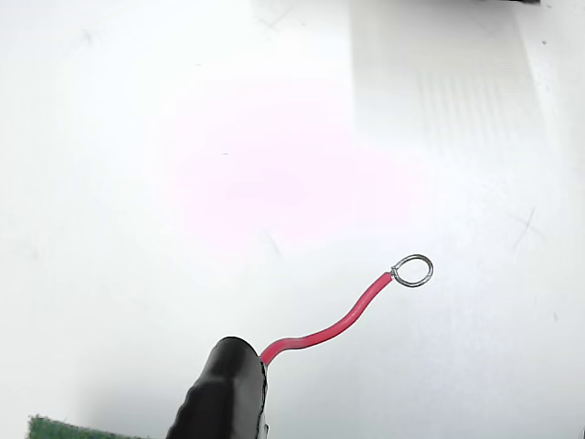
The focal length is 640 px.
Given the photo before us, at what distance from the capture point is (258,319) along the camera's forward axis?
0.241 meters

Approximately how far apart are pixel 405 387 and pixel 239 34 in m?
0.188

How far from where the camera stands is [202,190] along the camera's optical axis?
0.266 m

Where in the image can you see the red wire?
(338,326)

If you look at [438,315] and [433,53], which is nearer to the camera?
[438,315]

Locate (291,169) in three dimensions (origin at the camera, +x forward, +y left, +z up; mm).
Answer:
(268, 8, 22)

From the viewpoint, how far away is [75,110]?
0.938 feet

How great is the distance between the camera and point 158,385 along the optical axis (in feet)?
0.758

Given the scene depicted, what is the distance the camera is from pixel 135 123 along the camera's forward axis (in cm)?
28.2

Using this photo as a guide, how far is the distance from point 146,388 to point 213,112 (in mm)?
128

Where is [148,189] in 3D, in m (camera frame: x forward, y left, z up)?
(0.267, 0.070, 0.014)

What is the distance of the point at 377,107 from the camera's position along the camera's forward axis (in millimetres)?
281

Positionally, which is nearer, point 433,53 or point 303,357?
point 303,357

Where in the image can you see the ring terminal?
(412,271)

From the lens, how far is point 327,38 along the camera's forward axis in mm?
300

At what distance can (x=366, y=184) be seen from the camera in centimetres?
26.4

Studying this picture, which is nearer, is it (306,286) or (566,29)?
(306,286)

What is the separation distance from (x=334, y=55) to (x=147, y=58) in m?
0.093

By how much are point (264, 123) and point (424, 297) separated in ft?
0.345
